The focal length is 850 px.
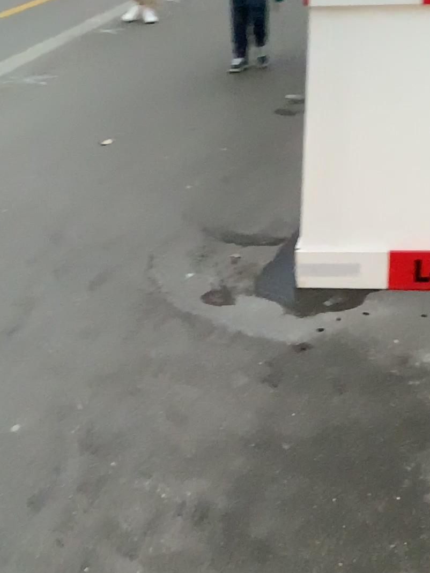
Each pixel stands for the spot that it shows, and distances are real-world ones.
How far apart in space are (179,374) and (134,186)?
1.85 m

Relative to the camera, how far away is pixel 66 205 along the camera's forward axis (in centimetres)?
412

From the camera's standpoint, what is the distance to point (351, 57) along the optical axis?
9.18 ft

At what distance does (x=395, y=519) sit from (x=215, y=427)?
1.98 feet

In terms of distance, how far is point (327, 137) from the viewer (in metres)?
2.93

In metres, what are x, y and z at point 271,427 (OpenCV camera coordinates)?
(0.16, 0.39, 2.36)

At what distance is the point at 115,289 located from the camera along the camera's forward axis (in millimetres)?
3225

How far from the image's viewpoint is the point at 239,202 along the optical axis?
4.02m

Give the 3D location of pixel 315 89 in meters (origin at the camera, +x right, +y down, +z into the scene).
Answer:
(0.33, -0.65, 2.86)

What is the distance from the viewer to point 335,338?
2.80 meters

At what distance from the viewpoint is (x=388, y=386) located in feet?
8.23

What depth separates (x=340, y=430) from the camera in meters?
2.32

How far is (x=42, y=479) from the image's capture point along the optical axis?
2213mm

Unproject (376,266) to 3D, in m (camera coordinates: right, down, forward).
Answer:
(0.58, -0.07, 3.08)
